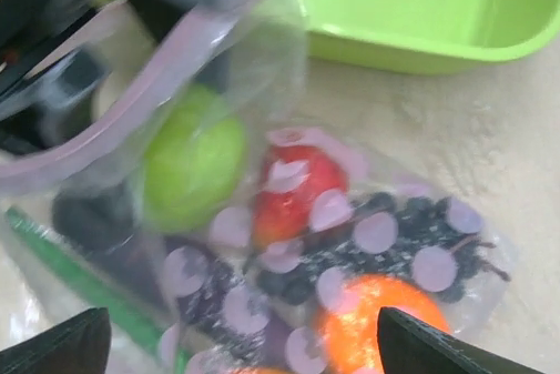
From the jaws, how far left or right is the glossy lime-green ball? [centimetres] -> left by 2.1 cm
